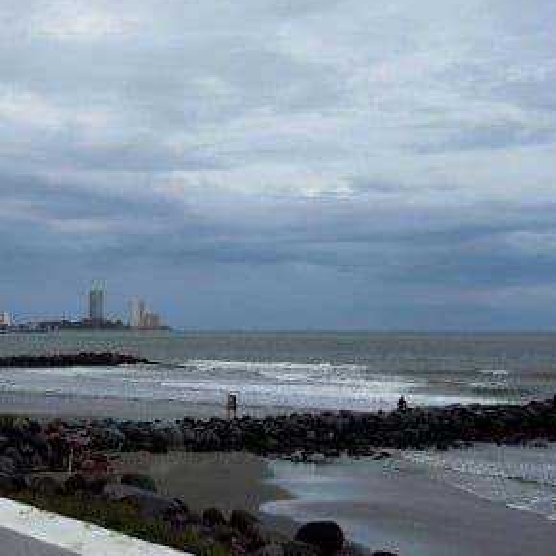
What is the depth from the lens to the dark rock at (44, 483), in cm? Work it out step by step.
Edges: (29, 483), (62, 482)
Real size across the view ≈ 32.2 cm
Apparent size = sqrt((62 - 29)^2 + (483 - 482)^2) = 33 px
Focal length ≈ 1130 px
Distance from the camera = focal length * real size / apparent size = 1130 * 32.2 / 33 = 1102.6 cm
